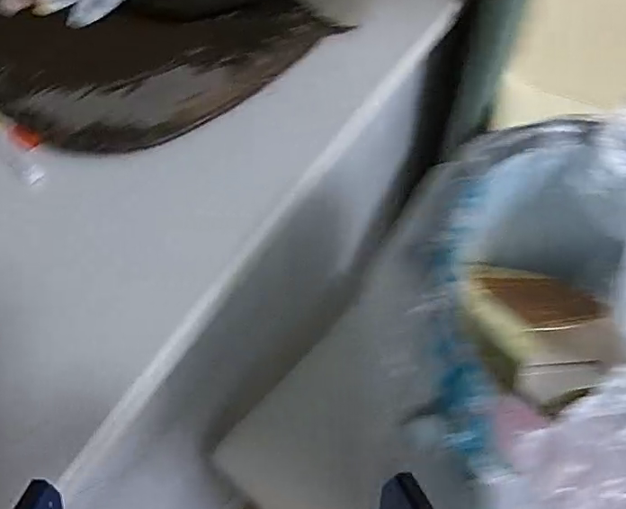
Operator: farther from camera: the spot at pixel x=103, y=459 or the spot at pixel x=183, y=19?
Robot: the spot at pixel x=183, y=19
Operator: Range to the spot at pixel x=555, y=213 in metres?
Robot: 0.313 m
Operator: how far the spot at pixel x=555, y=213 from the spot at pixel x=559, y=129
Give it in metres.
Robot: 0.058 m
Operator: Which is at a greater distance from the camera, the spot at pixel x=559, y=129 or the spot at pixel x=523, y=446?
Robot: the spot at pixel x=559, y=129
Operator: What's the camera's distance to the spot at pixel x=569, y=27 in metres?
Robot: 0.625 m
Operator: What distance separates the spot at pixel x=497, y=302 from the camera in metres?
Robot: 0.297 m
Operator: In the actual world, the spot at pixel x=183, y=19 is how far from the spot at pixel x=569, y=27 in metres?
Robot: 0.489 m
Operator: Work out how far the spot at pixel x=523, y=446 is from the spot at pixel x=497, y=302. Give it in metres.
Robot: 0.136 m
